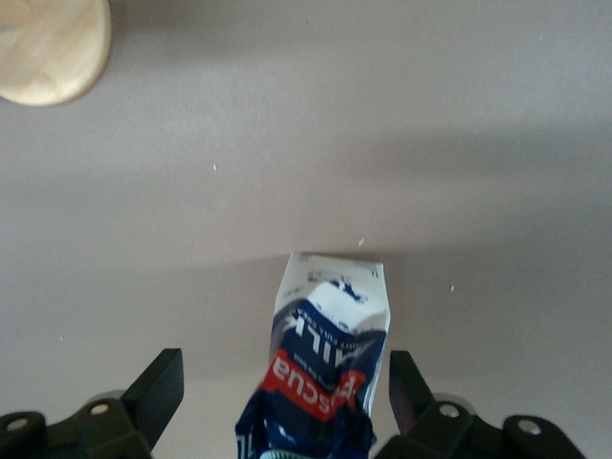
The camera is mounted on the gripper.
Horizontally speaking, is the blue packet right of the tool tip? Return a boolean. true
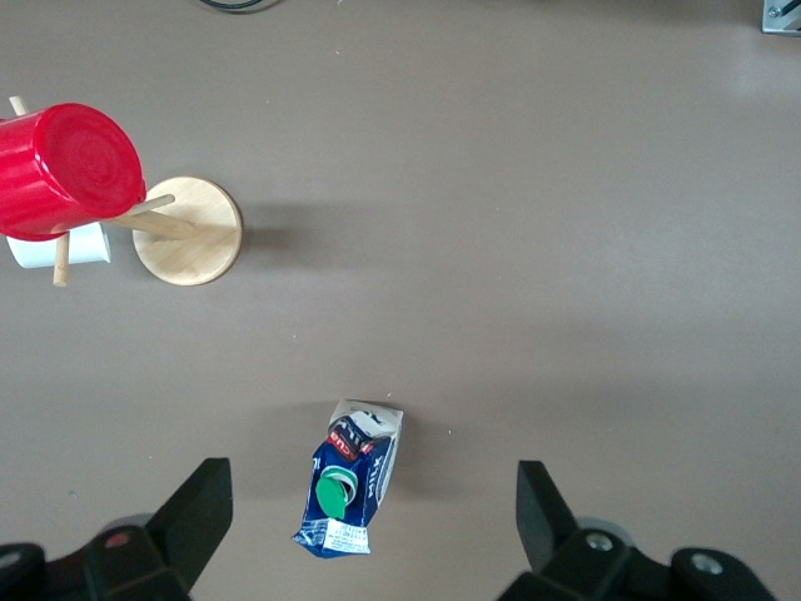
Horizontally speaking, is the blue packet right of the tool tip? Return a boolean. false
